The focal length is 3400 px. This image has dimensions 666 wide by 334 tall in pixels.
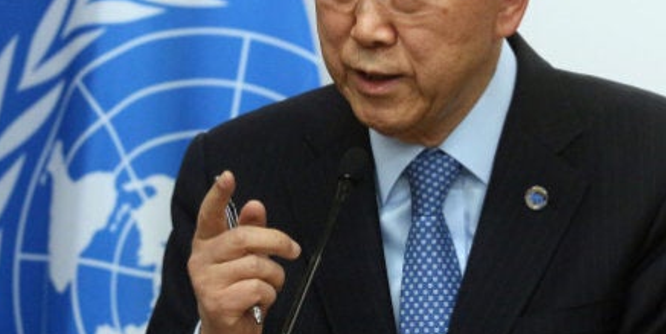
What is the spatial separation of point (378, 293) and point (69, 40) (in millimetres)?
2004

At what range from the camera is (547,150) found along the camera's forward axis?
4.96 meters

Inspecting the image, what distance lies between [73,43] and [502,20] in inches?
74.3

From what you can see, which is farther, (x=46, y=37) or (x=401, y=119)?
(x=46, y=37)

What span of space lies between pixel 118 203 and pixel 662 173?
2033 mm

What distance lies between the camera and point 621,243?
4.76 m

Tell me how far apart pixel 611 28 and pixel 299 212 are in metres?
2.23

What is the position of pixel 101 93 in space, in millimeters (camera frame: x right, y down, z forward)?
(-452, -143, 6622)

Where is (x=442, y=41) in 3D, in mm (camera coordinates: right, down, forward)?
(151, -172, 4675)

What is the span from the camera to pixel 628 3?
7.11 m

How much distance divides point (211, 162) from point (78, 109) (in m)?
1.42

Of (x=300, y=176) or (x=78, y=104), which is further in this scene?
(x=78, y=104)

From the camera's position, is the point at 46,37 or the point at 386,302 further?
the point at 46,37

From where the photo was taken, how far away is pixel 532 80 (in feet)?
16.9

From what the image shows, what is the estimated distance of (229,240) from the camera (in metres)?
4.20

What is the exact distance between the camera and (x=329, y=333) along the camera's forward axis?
484 centimetres

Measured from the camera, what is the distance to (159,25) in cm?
665

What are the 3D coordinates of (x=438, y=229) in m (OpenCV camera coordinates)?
(0.15, 0.09, 4.85)

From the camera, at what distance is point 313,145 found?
17.1 feet

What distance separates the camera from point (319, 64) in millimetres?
6924

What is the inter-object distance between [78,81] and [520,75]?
166 centimetres
